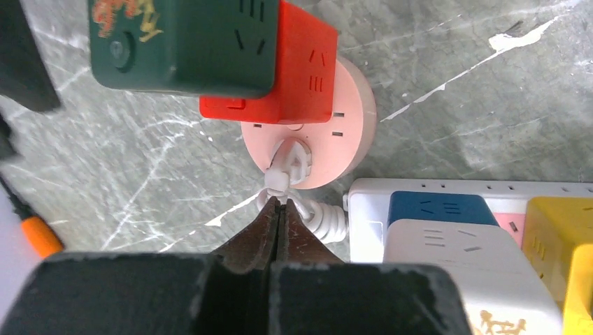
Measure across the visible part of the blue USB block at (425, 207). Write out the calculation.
Actual size ≈ 5.5 cm
Endpoints: (390, 207), (489, 209)
Size in the image = √((489 − 390)² + (209 − 207)²) = 99 px
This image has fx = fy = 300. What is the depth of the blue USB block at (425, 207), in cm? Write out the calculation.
Depth = focal length × actual size ÷ size in the image = 300 × 5.5 ÷ 99 = 16.7 cm
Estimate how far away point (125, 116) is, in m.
0.316
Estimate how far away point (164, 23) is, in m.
0.090
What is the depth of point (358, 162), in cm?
22.4
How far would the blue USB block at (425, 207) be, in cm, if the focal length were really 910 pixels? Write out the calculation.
Depth = focal length × actual size ÷ size in the image = 910 × 5.5 ÷ 99 = 50.6 cm
